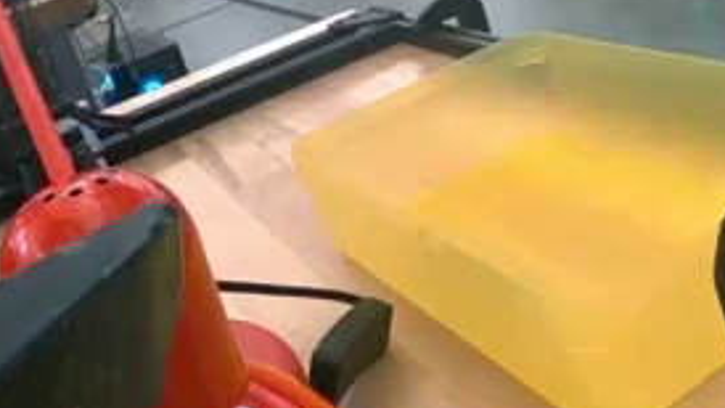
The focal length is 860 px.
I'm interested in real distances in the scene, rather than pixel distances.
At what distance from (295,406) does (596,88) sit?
30.2 cm

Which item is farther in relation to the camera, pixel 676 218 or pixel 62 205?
pixel 676 218

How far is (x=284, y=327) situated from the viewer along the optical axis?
45.7 cm

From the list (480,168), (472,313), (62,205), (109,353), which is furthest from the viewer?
(480,168)

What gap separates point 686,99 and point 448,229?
149mm

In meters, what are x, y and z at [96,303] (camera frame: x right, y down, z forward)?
(-0.024, 0.009, 0.081)

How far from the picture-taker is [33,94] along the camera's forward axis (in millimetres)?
374

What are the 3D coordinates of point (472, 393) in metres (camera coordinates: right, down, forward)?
(0.046, 0.079, 0.369)

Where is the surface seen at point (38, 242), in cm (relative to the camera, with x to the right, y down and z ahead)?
(-8.6, 1.0, 23.0)

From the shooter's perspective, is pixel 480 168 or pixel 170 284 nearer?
pixel 170 284

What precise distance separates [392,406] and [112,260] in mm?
304

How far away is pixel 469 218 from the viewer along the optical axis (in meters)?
0.501

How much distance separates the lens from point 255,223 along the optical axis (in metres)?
0.577

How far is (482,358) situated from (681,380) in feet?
0.297

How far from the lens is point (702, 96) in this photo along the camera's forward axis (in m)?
0.430

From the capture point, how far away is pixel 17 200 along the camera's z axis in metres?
0.714

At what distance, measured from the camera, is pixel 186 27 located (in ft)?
12.245

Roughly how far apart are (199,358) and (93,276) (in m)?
0.169

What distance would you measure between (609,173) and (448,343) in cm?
16.0

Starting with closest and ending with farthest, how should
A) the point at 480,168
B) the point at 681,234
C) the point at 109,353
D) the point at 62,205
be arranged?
the point at 109,353, the point at 62,205, the point at 681,234, the point at 480,168

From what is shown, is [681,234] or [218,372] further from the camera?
[681,234]

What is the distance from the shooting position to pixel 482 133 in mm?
551

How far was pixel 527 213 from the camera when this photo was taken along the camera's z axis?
0.487 metres
